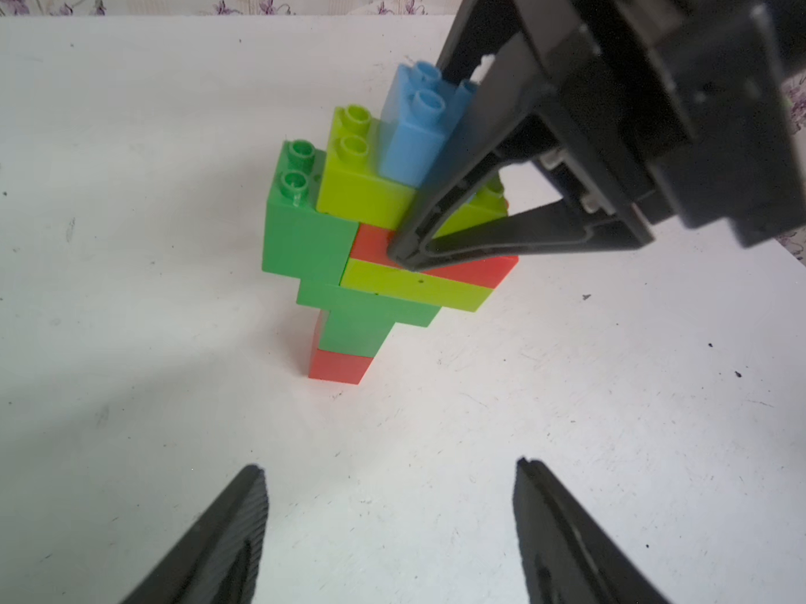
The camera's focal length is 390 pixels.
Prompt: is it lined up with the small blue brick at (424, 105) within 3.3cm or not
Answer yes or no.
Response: No.

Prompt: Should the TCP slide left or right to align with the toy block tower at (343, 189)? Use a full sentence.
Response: In the photo, the toy block tower at (343, 189) is found to the left of the gripper.

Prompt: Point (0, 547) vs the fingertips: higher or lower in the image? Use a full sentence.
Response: In the image, point (0, 547) appears lower than the fingertips.

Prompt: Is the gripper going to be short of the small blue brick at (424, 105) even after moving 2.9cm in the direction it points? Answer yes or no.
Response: Yes.

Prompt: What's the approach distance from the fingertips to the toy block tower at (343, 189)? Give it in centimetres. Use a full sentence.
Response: Along the tool axis, the toy block tower at (343, 189) sits beyond the tool tip by 5.2cm.

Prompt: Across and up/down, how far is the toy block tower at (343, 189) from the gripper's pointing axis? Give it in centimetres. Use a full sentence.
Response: The in-plane displacement from the gripper axis to the toy block tower at (343, 189) amounts to 1.6cm to the left and 5.3cm up.

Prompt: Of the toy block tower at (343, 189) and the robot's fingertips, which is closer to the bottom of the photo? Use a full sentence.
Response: The robot's fingertips are closer to the bottom edge than the toy block tower at (343, 189).

